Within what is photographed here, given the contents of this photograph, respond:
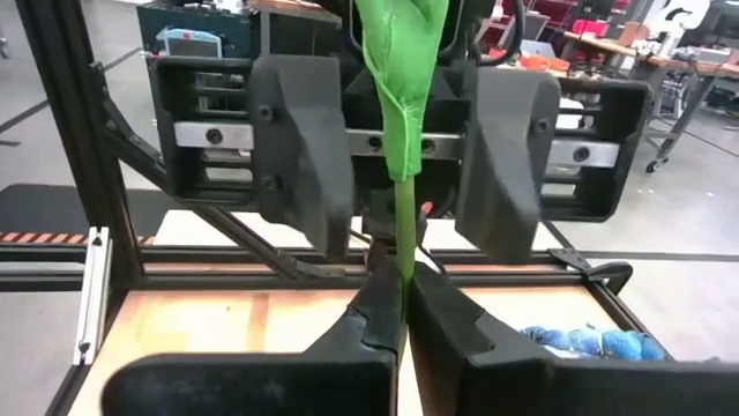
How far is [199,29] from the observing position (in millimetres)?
2099

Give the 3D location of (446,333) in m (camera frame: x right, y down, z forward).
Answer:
(0.013, 0.022, 0.067)

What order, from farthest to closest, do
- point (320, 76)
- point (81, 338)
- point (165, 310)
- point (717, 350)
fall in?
point (717, 350), point (165, 310), point (81, 338), point (320, 76)

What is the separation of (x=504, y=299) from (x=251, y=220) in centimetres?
44.2

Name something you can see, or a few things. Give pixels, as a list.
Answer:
- green leafy stem [403, 232]

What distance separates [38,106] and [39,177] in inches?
42.73

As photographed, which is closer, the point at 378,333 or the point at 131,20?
the point at 378,333

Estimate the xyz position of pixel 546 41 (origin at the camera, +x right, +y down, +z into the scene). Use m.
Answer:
(1.761, -1.698, 3.720)

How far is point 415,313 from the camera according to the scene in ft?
0.290

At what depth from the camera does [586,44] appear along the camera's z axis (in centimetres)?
362.9

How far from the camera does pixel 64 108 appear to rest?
34.9 cm

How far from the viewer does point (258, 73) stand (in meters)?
0.121

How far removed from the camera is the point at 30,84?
2955 millimetres

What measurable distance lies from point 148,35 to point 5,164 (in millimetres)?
1075

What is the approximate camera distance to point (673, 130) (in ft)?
11.101

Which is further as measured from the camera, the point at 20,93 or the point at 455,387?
the point at 20,93

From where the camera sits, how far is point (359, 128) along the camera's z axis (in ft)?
0.476
